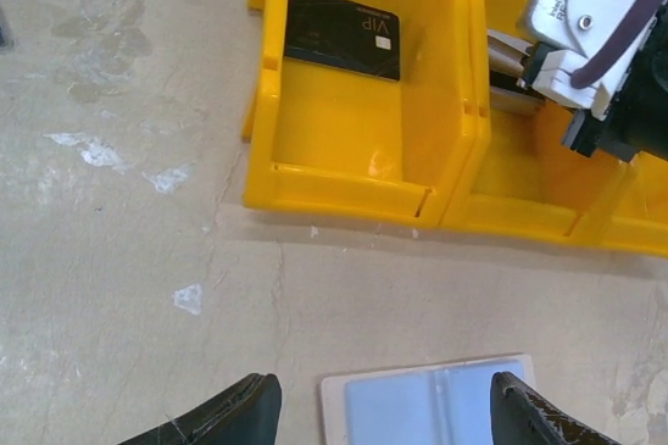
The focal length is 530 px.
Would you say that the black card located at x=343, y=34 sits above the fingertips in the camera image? yes
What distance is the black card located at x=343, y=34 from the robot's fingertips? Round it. 29 cm
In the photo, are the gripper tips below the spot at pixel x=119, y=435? no
